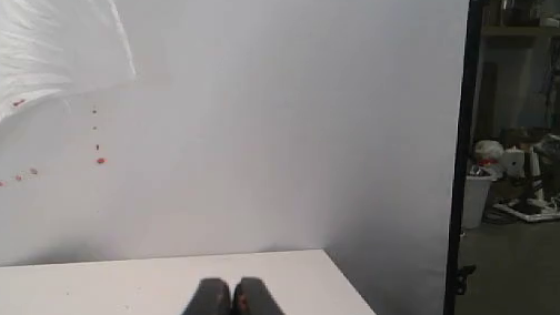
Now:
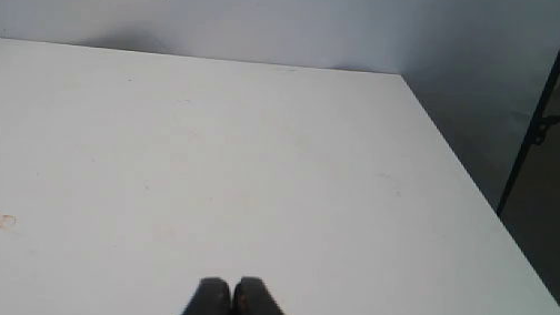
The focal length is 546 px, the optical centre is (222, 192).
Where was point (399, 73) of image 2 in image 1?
[321, 248]
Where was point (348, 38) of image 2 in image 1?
[269, 224]
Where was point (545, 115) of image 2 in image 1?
[459, 267]
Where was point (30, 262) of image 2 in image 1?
out of view
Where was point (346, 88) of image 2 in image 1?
[274, 270]
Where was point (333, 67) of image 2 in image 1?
[261, 250]
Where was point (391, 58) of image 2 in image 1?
[312, 236]
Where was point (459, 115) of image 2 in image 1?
[383, 279]
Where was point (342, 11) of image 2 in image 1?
[259, 202]
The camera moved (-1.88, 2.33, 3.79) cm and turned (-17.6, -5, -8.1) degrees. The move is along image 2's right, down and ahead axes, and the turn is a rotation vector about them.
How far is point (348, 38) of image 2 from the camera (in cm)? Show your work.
In image 1: (269, 224)
Lens distortion: small
Corrected for the turn = (269, 224) rotated by (17.6, 5, 8.1) degrees = (327, 63)
Parallax in y = 63 - 38 = 25 px
Pixels from centre = 63 - 192 = -129 px
Depth = (focal length * move down - pixels from centre * move ahead) / parallax = (546 * 2.33 - (-129) * 3.79) / 25 = (1272.18 - (-488.91)) / 25 = 1761.09 / 25 = 70.4 cm
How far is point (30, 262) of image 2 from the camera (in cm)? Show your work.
In image 1: out of view, so can't triangulate
Depth ~ 37.0 cm
